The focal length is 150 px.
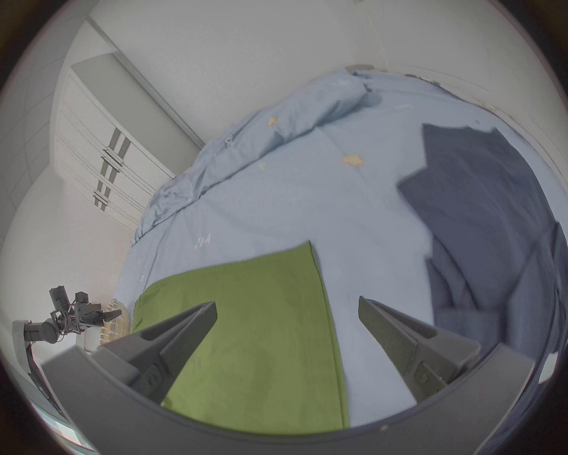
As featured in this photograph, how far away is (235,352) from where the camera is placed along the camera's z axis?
14.2cm

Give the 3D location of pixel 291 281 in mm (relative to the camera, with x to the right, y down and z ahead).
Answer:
(9, 59, 164)

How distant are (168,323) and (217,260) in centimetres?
20.4

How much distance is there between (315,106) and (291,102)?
8.7cm

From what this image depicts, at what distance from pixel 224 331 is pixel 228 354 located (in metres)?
0.031

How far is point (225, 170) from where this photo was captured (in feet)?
1.416

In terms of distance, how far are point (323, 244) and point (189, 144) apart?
64.73 inches

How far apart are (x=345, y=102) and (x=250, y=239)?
1.258 ft

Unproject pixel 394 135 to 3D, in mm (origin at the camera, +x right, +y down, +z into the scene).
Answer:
(192, -159, 204)

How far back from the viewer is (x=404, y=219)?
0.137m

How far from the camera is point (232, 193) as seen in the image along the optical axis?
0.358m

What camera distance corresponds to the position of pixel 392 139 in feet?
0.661

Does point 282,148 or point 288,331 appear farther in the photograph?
point 282,148

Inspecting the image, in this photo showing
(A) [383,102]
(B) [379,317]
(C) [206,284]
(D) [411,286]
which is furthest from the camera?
(A) [383,102]

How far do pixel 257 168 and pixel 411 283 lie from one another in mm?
379

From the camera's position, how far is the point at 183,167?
1.127 m

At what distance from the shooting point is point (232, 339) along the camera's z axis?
15.8 centimetres

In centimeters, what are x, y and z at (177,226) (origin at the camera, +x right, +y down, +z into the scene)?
(-35.5, -0.6, 45.3)

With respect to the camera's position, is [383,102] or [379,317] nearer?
[379,317]

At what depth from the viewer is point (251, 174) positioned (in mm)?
372

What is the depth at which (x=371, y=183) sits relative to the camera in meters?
0.182

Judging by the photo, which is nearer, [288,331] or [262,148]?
[288,331]

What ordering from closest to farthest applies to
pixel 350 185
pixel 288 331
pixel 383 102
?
pixel 288 331, pixel 350 185, pixel 383 102
